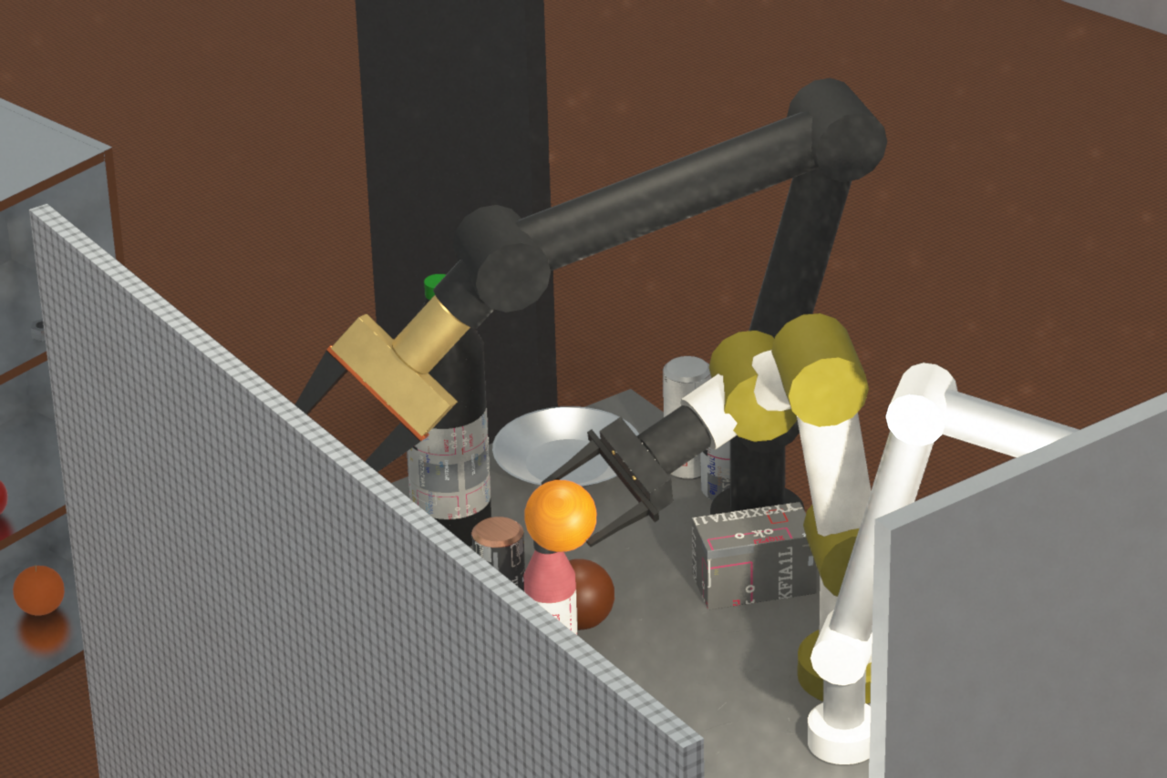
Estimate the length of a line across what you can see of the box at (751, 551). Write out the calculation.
True size ≈ 9.7 cm
Opposite edges: (745, 510), (759, 601)
Apparent size = sqrt((759 - 745)^2 + (601 - 510)^2) = 92 px
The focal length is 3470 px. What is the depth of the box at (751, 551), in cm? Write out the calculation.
Depth = focal length * true size / apparent size = 3470 * 9.7 / 92 = 365.9 cm
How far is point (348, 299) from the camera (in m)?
6.06
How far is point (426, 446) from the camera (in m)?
3.69
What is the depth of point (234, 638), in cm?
336.5
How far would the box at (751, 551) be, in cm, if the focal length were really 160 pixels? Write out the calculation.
Depth = focal length * true size / apparent size = 160 * 9.7 / 92 = 16.9 cm
